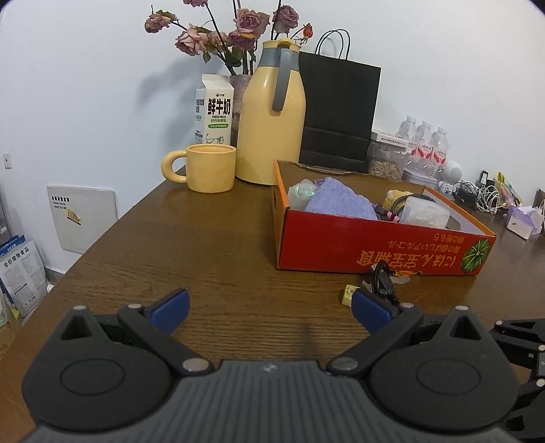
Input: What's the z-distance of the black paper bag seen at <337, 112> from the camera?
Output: 0.588 m.
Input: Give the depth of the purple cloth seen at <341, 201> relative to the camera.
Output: 0.357 m.
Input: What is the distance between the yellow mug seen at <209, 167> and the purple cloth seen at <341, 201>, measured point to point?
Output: 0.233 m.
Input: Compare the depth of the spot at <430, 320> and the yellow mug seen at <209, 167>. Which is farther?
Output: The yellow mug seen at <209, 167>.
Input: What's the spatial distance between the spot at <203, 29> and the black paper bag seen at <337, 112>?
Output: 0.401 m.
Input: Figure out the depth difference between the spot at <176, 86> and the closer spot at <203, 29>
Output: 0.201 m.
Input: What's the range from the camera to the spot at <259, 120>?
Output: 0.469 m.
